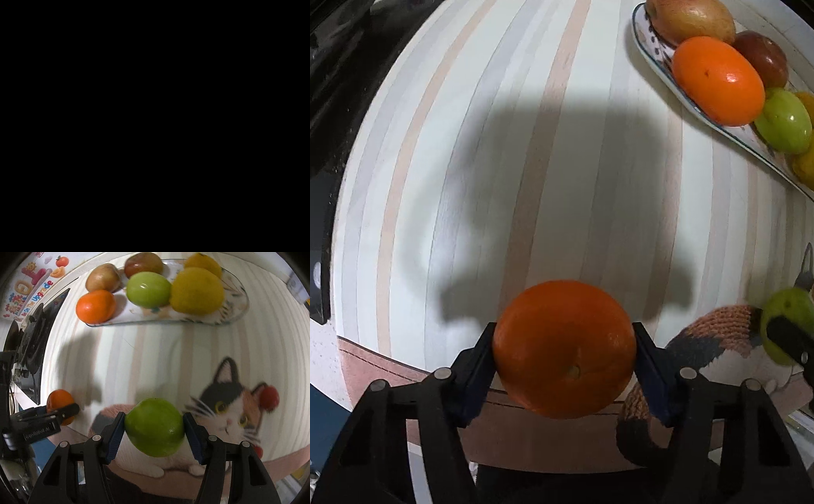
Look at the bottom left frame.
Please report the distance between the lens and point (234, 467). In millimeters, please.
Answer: 49
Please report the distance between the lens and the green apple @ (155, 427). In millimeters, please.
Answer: 85
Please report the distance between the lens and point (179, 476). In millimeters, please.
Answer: 132
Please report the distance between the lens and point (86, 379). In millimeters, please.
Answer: 176
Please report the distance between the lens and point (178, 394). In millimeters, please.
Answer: 141
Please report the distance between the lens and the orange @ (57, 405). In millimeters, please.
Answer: 139
